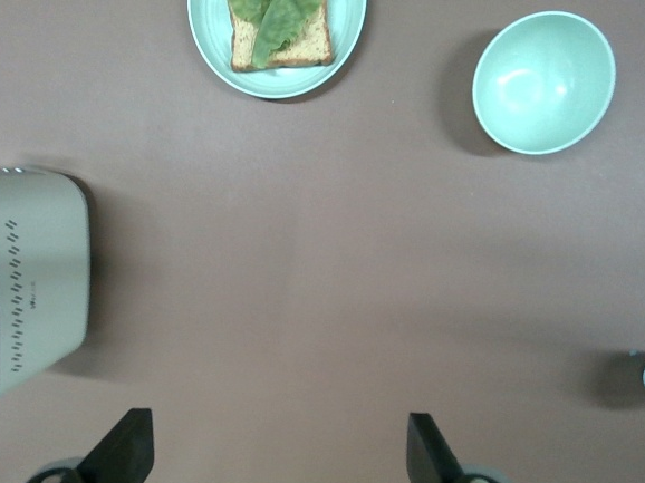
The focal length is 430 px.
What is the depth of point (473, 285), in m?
0.537
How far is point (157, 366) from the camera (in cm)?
61.2
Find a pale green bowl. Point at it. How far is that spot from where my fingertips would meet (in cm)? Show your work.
Where the fingertips would meet: pixel (281, 435), depth ≈ 16.4 cm
Pale green bowl: pixel (544, 78), depth ≈ 46.5 cm
Ahead = object depth − fingertip depth = 46.5 − 16.4 = 30.1 cm
Right of the fingertips ≈ 26.6 cm
Down from the fingertips ≈ -27.3 cm
Total distance = √(ahead² + right² + down²) = √(30.1² + 26.6² + (-27.3)²) = 48.6 cm
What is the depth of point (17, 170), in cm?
49.6
